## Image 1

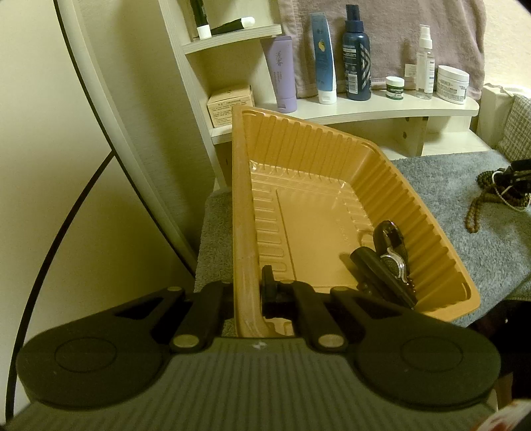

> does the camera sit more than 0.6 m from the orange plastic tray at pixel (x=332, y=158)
No
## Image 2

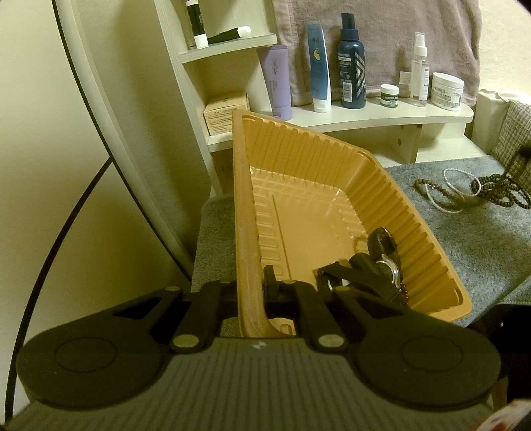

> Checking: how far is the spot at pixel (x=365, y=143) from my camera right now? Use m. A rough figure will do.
Close to 0.42 m.
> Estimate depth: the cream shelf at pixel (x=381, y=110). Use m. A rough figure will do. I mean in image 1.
The cream shelf at pixel (x=381, y=110) sits about 0.30 m away.
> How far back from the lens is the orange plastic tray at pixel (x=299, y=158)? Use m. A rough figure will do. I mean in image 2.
The camera is 0.30 m from the orange plastic tray at pixel (x=299, y=158).
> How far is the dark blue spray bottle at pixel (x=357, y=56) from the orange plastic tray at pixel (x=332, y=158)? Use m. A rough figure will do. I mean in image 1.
My estimate is 0.16 m.
